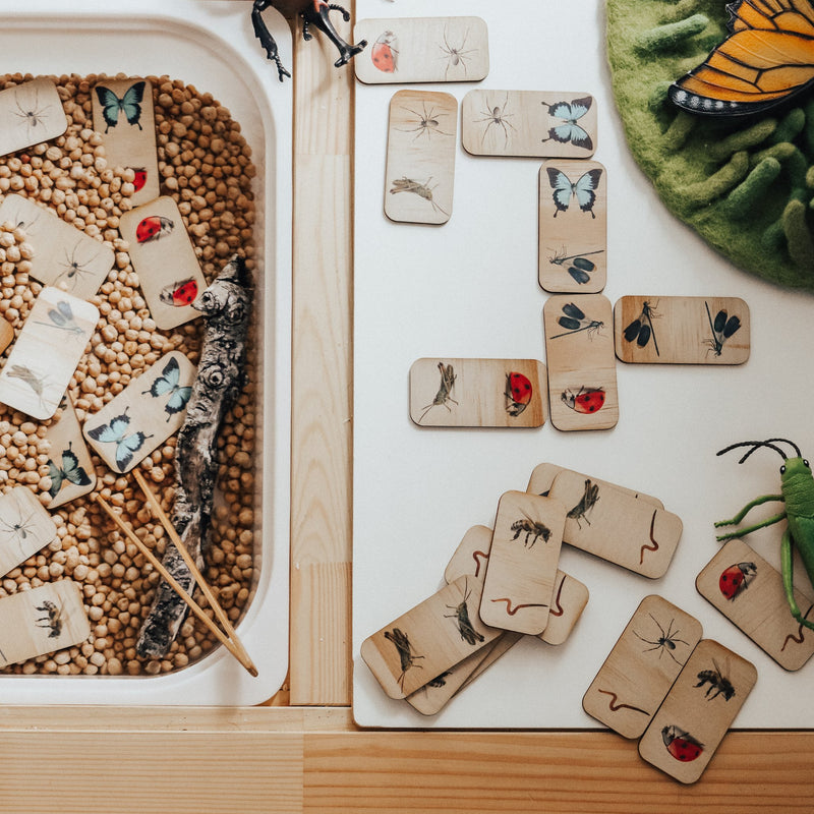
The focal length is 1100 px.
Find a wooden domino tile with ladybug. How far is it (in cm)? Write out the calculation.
Location: (698, 711)
Edge pixels: (663, 771), (732, 651)
Size in pixels = sqrt((732 - 663)**2 + (771 - 651)**2) = 138 px
Real size ~ 7.0 cm
Depth = focal length * real size / size in pixels = 1100 * 7.0 / 138 = 55.8 cm
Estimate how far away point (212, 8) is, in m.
0.594
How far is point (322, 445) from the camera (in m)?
0.573
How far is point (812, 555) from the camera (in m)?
0.552
